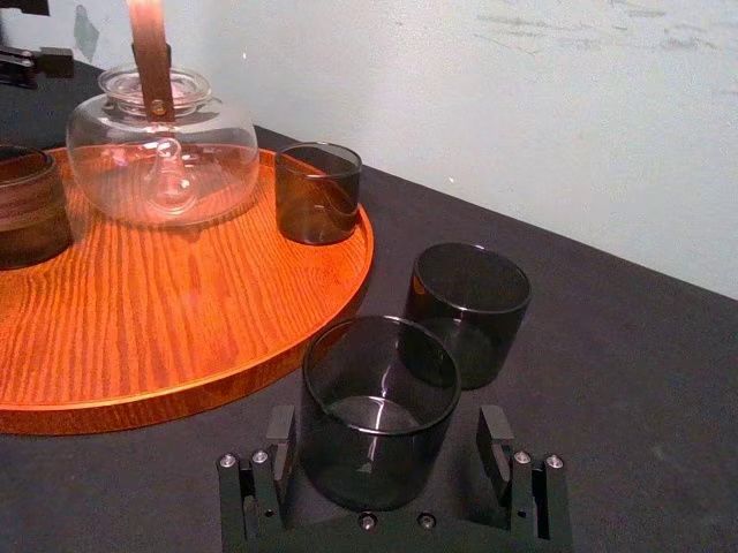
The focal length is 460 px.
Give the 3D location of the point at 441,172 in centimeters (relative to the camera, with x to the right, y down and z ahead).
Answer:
(7.2, -11.5, 46.9)

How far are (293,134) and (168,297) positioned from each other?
12.97 inches

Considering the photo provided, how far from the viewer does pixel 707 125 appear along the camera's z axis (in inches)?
13.07

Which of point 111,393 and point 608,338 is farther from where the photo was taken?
point 608,338

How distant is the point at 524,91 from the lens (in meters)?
0.390

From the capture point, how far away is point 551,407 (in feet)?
0.826

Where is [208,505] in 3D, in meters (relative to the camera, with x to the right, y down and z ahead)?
(-0.069, 0.094, 0.190)

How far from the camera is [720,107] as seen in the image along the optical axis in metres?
0.324

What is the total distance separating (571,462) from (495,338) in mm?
71

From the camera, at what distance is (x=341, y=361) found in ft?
0.733

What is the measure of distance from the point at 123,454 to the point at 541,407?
212mm

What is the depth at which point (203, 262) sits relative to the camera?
32.3 centimetres

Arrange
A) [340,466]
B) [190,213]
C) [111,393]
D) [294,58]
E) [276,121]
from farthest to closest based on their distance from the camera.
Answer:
1. [276,121]
2. [294,58]
3. [190,213]
4. [111,393]
5. [340,466]

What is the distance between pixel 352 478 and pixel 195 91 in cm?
30.3

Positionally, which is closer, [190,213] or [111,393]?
[111,393]

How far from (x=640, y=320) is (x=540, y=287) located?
72 mm

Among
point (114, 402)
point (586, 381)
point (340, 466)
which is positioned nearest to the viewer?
point (340, 466)

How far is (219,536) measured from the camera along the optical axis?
18.0cm

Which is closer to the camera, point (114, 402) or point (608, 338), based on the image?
point (114, 402)

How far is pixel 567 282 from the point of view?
35.5cm

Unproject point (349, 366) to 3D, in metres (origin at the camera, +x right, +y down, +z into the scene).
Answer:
(-0.011, 0.042, 0.229)

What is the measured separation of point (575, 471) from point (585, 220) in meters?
0.259

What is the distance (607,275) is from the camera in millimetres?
369
